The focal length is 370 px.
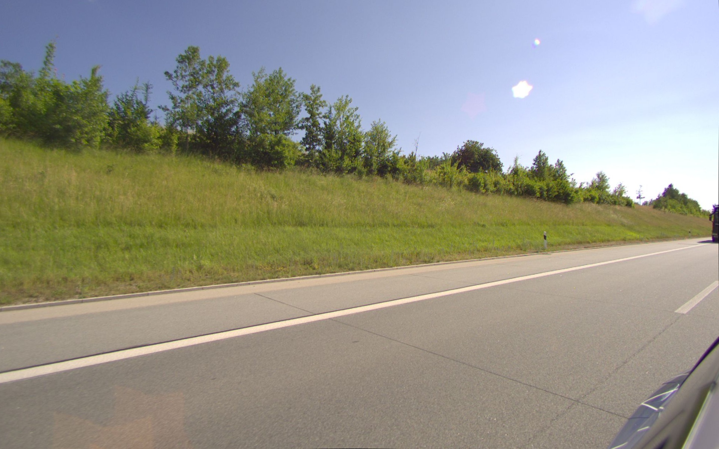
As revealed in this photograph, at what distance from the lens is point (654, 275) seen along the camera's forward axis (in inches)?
433

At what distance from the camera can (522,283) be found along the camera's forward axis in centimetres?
943

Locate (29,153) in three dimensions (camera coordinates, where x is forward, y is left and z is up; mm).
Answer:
(13445, 11754, 2310)

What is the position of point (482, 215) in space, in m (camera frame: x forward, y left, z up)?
(25.31, -8.68, 0.33)

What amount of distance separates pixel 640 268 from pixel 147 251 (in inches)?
623

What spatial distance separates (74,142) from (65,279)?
397 inches

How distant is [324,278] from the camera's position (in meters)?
10.5

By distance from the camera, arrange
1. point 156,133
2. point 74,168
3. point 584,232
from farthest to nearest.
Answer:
point 584,232 > point 156,133 > point 74,168

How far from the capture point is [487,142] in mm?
73377

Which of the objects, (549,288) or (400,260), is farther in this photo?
(400,260)

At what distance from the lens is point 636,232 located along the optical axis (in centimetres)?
3869

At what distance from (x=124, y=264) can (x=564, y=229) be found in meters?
30.5

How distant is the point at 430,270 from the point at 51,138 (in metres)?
16.2

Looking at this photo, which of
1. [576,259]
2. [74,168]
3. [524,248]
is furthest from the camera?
[524,248]

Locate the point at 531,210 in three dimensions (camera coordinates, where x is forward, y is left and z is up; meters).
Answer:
(30.76, -14.63, 0.81)

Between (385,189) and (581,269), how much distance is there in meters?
13.1

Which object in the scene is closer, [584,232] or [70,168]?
[70,168]

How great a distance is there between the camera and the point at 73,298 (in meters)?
7.39

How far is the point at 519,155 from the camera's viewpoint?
41.1 metres

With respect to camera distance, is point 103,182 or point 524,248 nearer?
point 103,182

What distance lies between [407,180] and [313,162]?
8278 millimetres

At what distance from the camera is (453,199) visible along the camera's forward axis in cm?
2651

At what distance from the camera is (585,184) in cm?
5560
